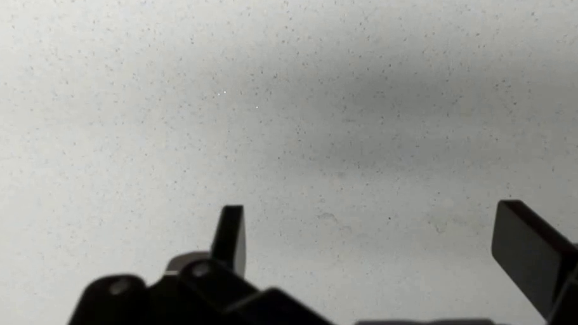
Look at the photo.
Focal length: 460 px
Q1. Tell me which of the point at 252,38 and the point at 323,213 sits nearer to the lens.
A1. The point at 252,38

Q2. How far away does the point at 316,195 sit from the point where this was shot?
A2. 592 mm

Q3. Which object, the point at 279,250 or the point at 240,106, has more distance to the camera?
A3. The point at 279,250

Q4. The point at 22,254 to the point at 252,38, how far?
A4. 445 mm

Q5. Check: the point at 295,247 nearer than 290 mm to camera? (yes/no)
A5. No

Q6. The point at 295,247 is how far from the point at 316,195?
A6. 85 mm

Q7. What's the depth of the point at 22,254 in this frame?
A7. 641 mm

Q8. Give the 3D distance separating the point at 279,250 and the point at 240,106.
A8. 207 mm

